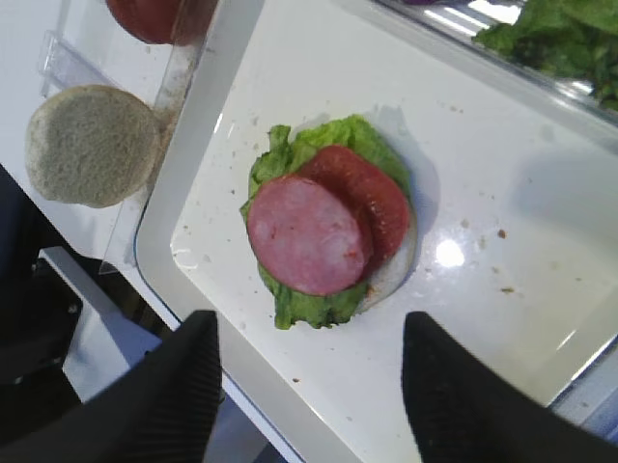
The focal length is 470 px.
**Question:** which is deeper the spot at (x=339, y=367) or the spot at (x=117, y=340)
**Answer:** It's the spot at (x=117, y=340).

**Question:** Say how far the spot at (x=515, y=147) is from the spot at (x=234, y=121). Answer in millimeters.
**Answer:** Looks like 170 mm.

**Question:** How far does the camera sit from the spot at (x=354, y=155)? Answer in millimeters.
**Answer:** That's 216 mm.

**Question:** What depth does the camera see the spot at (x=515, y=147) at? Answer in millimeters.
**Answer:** Somewhere near 212 mm.

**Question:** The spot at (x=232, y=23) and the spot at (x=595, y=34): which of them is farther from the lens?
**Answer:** The spot at (x=232, y=23) is the farther one.

